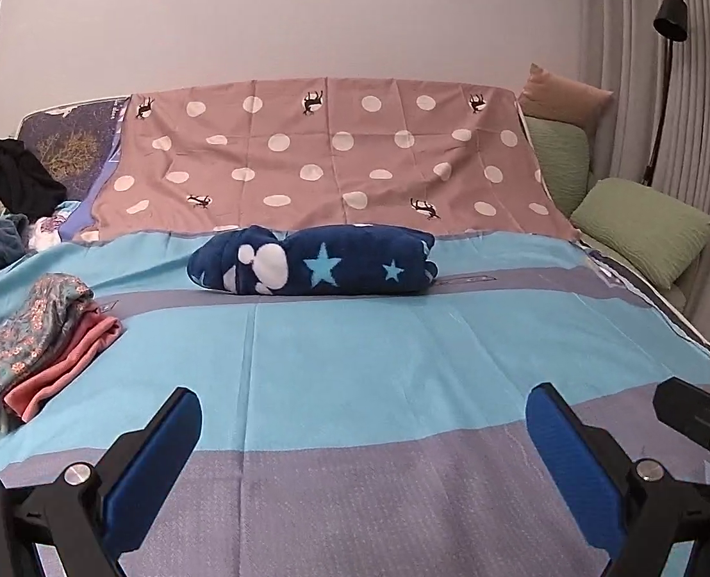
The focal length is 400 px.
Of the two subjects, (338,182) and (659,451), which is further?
(338,182)

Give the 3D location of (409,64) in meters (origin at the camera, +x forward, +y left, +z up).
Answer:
(1.313, -0.201, 0.847)

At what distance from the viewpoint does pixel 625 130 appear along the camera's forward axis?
124.7 centimetres

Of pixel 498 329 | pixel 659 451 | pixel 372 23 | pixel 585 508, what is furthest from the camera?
pixel 372 23

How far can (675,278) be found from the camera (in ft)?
2.876

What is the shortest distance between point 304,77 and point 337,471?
1363 mm

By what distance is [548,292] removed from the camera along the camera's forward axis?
1.851ft

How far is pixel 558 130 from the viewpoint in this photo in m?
1.341

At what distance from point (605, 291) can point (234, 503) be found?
27.37 inches

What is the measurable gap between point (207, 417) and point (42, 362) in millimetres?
247

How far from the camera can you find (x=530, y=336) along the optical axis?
1.454 ft

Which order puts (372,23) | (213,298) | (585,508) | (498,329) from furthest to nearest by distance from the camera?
1. (372,23)
2. (213,298)
3. (498,329)
4. (585,508)

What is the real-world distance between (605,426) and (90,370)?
0.545 meters

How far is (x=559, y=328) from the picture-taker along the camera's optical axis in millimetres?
465

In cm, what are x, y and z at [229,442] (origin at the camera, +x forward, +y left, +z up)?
(28.6, 10.0, -12.2)

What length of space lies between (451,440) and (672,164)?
1427mm

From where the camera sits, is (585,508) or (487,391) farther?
(487,391)

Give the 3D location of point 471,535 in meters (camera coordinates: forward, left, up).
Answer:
(0.217, -0.076, -0.164)

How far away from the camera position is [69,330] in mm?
392

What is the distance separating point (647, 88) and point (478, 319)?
142.7cm

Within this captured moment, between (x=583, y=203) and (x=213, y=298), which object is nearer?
(x=213, y=298)

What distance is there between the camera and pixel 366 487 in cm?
25.5

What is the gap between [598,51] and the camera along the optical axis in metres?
1.277
